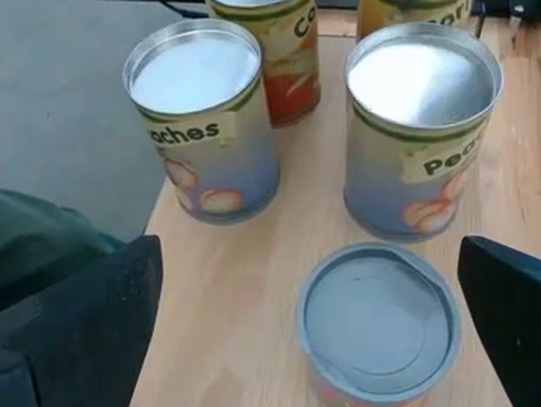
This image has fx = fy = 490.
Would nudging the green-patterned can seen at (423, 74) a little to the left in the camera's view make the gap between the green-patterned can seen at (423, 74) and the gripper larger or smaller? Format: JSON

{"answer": "smaller"}

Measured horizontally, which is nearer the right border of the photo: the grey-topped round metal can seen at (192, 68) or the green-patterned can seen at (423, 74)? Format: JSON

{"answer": "the green-patterned can"}

